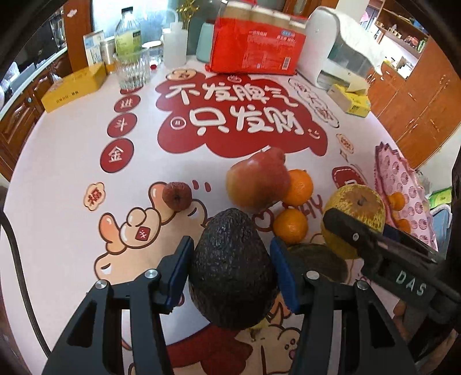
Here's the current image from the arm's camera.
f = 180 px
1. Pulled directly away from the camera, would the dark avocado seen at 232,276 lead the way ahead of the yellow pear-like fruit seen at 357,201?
no
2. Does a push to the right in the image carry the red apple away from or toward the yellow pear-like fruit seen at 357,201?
toward
